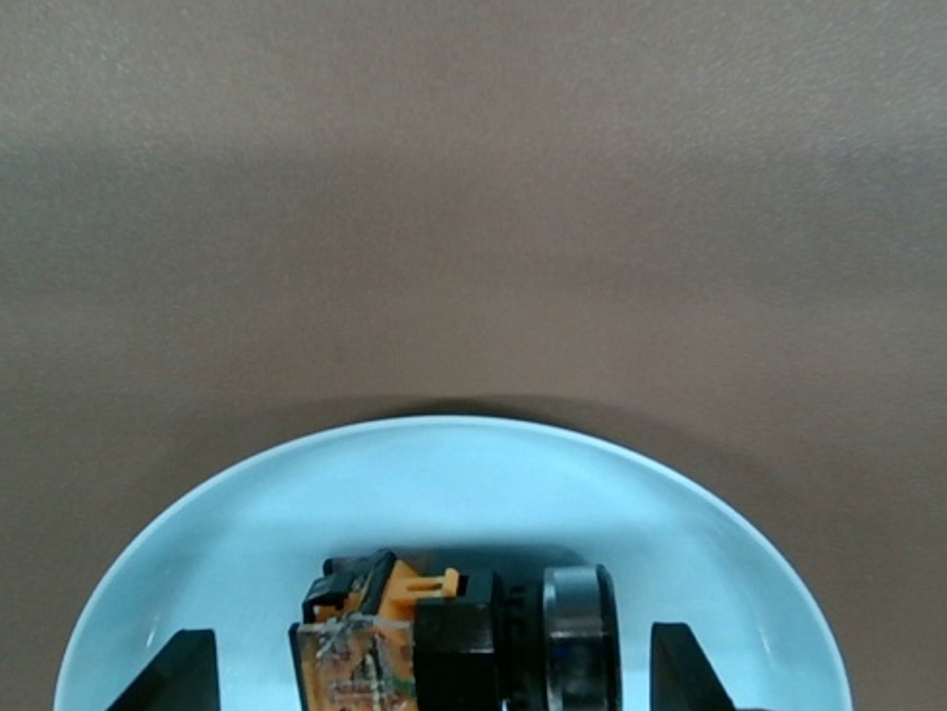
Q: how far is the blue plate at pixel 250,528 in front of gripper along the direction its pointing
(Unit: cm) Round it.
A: 1cm.
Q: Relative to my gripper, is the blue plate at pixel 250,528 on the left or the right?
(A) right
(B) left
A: (B)
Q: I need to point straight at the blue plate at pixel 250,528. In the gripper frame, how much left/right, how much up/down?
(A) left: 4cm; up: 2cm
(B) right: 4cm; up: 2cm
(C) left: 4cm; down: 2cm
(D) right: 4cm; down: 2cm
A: (A)
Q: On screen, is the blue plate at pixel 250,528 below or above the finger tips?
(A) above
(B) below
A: (A)
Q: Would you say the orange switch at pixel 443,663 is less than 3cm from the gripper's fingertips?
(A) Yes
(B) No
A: (A)
